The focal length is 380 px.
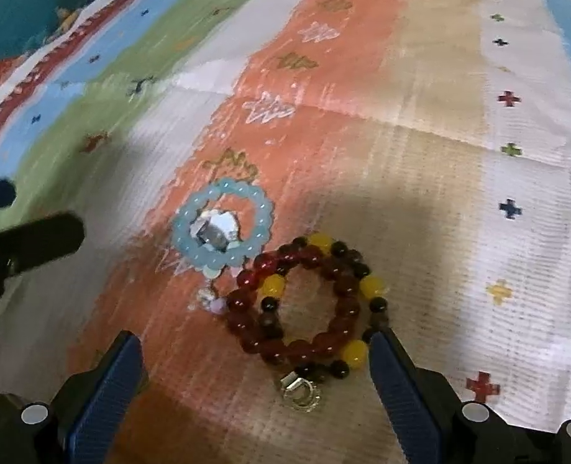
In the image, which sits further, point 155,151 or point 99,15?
point 99,15

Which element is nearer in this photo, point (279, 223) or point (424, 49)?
point (279, 223)

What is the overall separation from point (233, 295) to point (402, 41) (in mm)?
289

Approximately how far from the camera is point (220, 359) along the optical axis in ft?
0.64

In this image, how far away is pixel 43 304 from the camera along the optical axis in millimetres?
222

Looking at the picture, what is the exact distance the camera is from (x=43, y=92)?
0.39m

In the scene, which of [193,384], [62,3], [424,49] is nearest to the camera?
[193,384]

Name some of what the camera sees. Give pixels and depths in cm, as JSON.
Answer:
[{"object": "gold charm", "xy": [304, 391], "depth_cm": 18.1}]

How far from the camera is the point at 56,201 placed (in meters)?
0.27

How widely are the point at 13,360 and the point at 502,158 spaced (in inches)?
14.54

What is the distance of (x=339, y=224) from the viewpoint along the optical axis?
23.0 centimetres

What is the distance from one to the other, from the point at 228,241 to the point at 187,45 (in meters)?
0.26

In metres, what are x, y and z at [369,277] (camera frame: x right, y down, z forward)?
(0.046, 0.025, 0.207)

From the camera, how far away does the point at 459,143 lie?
9.90 inches

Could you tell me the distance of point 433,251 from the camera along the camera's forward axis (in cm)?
21.2

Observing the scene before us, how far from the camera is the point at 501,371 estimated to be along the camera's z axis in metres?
0.17

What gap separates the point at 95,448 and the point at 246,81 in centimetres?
30.8

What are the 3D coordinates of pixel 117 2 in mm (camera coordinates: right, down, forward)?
(-272, -388, 510)
